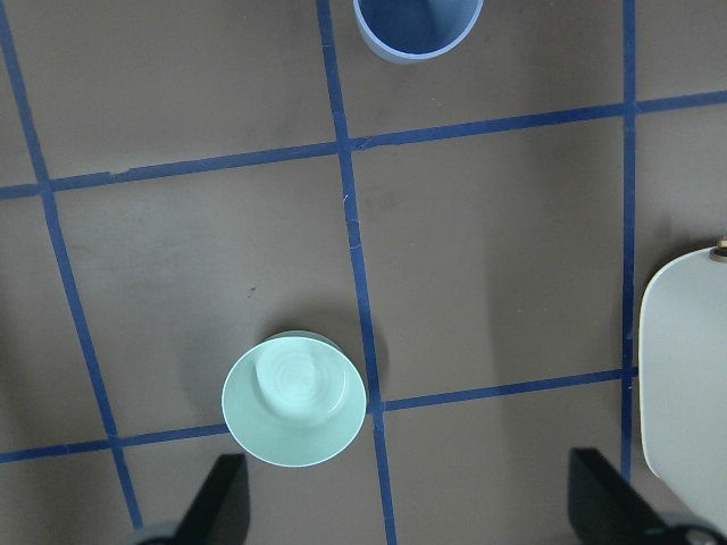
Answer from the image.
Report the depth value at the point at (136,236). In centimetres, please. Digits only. 44.0
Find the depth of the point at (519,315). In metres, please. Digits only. 0.472
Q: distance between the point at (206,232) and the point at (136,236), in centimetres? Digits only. 5.7
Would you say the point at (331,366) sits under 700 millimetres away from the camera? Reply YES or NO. YES
